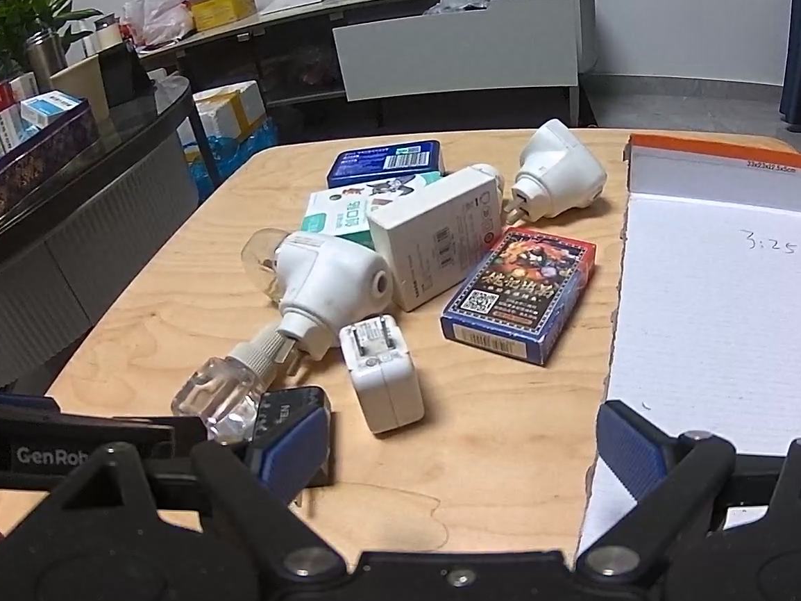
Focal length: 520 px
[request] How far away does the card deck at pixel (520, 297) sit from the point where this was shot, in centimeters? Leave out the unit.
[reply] 26.1
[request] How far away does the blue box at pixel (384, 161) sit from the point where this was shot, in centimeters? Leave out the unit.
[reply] 38.0
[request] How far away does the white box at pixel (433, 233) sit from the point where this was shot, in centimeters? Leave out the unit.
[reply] 27.5
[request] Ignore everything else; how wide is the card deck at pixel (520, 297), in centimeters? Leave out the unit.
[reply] 5.7
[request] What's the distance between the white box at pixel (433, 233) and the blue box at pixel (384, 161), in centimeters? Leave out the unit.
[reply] 13.2
